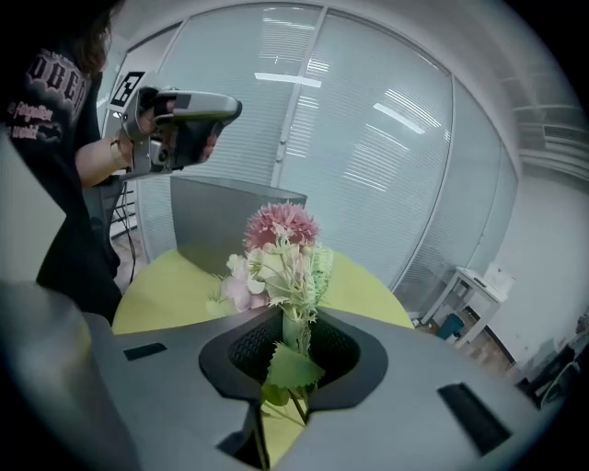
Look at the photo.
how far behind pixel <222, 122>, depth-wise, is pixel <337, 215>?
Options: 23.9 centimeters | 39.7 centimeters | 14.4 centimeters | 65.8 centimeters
65.8 centimeters
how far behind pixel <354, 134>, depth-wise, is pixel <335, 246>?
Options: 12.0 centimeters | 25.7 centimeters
25.7 centimeters
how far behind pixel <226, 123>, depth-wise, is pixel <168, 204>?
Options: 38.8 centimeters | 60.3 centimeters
60.3 centimeters
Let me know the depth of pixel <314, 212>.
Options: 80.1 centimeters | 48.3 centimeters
80.1 centimeters
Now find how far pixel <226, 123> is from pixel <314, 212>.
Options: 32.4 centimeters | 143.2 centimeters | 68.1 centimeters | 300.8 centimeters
68.1 centimeters
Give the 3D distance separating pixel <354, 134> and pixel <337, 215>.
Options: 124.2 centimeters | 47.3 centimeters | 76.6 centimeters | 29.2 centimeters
47.3 centimeters
